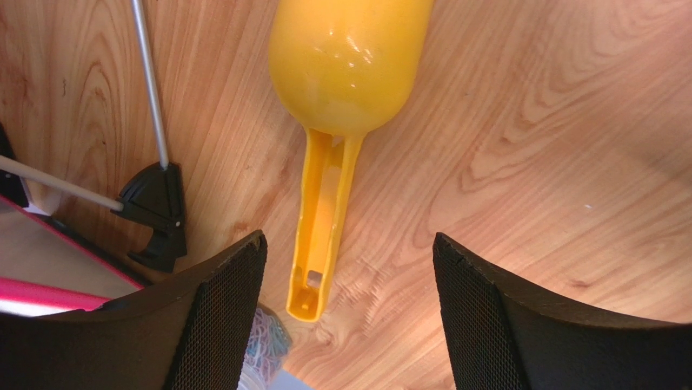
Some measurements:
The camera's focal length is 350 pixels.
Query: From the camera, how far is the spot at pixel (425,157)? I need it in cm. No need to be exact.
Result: 17 centimetres
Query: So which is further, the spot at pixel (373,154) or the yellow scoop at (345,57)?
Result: The spot at pixel (373,154)
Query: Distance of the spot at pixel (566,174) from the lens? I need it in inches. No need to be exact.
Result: 6 inches
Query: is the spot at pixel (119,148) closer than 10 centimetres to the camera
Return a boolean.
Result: False
